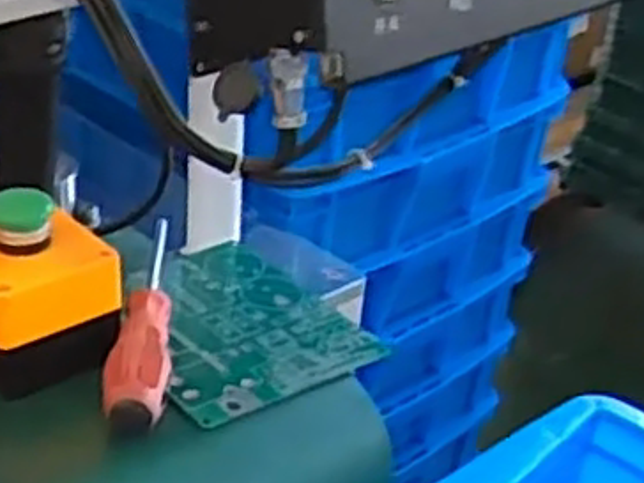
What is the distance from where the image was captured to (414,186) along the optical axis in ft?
3.821

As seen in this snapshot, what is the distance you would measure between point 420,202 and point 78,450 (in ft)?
2.321

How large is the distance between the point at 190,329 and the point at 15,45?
0.213 m

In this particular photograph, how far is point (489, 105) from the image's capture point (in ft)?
4.066

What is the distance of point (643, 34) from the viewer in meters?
2.147

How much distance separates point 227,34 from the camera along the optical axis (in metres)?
0.559

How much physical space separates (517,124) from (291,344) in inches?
28.66

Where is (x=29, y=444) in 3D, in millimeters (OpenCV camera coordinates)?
(-143, 100, 539)

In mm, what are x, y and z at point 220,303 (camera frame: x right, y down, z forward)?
(-58, 35, 644)

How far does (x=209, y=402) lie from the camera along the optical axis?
1.865 ft

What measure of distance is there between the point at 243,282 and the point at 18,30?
0.668 feet

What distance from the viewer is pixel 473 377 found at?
4.828ft

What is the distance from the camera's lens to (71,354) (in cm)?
57.7

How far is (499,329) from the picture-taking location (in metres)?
1.459

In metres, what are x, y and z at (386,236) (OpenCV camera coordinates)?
(0.063, -0.004, 1.198)

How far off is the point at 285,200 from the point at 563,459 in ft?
1.504

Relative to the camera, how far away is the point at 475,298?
1.388 meters
